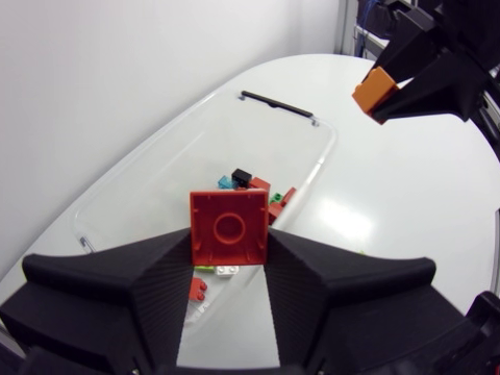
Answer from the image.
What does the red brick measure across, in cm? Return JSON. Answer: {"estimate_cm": 3.0}
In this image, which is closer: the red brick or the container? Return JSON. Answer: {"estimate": "red brick"}
